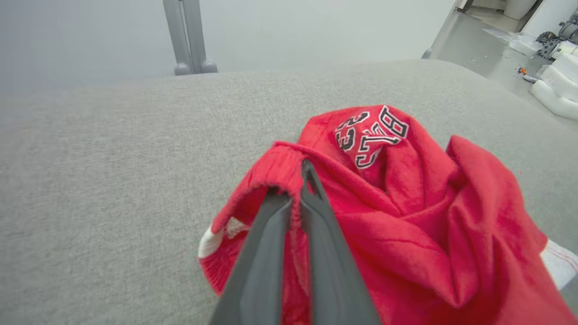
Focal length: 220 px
<question>Is it more than 8 cm from the camera to the spot at column 439, row 182? Yes or no?</question>
<answer>Yes</answer>
<question>what depth is the spot at column 182, row 69 at
Give it in cm. Leave out the unit.</question>
<answer>56.2</answer>
<question>depth check: the spot at column 522, row 127 vs the spot at column 487, row 22, which is farther</question>
<answer>spot at column 487, row 22</answer>
<question>Say the depth of the spot at column 387, row 97. Give it in cm. Leave out the unit.</question>
<answer>31.0</answer>
<question>i need the depth for the spot at column 399, row 34
Give it in cm. Leave out the unit.</question>
<answer>81.0</answer>
<question>Depth estimate for the spot at column 146, row 295, please. Give it in cm. Leave out the unit.</question>
<answer>11.8</answer>
